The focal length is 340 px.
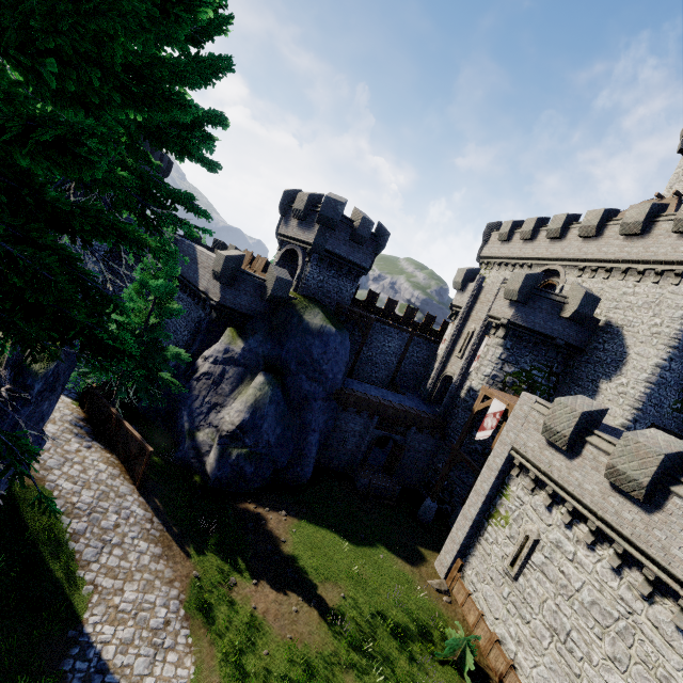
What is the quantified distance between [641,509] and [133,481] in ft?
63.9

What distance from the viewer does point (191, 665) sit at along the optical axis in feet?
35.0

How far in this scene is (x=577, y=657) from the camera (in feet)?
39.3

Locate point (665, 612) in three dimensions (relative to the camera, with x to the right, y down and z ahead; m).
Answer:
(9.81, 8.19, 10.34)

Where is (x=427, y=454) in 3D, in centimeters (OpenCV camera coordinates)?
(645, 845, 2564)

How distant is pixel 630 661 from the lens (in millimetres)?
10711

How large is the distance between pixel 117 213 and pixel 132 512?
11637 millimetres

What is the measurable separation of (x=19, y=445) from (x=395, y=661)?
51.9ft

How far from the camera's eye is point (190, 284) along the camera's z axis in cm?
2623

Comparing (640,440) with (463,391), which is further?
(463,391)

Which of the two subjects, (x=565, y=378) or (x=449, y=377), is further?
(x=449, y=377)

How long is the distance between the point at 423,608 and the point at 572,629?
19.9 feet

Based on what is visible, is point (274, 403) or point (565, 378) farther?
point (565, 378)

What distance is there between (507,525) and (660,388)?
1103 cm

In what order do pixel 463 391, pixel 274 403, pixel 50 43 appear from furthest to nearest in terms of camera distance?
1. pixel 463 391
2. pixel 274 403
3. pixel 50 43

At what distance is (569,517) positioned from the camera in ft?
44.7

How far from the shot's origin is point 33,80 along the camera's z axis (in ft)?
10.5

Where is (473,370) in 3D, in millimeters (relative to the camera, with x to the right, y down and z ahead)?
(9660, 2151, 25031)

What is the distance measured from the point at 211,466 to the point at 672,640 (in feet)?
62.2

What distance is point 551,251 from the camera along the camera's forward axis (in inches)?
1050

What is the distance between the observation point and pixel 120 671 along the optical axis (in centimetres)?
982

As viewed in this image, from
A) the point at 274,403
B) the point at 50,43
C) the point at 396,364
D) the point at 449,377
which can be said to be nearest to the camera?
the point at 50,43

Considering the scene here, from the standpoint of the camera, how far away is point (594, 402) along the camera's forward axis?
14.3 metres
